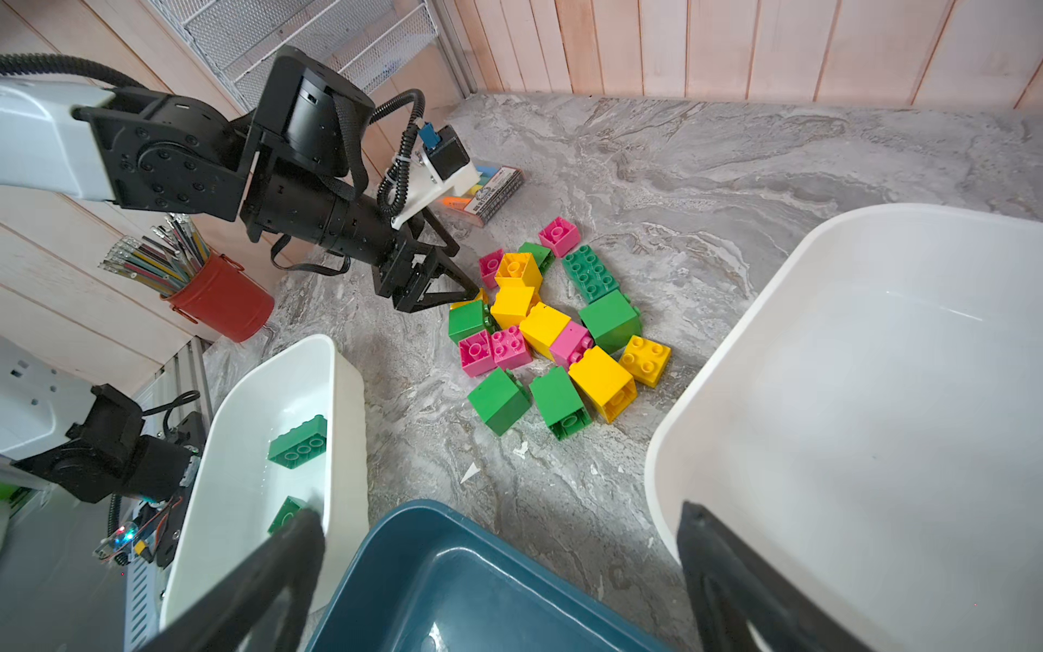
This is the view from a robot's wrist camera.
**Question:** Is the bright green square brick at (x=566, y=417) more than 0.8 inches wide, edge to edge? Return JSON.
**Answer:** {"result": true}

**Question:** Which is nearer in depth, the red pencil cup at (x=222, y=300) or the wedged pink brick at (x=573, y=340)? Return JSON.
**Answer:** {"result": "wedged pink brick"}

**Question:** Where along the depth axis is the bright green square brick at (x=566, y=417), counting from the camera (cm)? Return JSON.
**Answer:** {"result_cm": 27.6}

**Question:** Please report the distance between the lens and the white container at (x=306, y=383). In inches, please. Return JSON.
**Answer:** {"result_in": 17.1}

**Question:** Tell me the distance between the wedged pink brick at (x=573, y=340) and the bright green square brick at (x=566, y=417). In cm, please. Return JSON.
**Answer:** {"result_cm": 6.1}

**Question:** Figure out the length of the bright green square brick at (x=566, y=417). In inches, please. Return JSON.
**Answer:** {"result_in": 2.0}

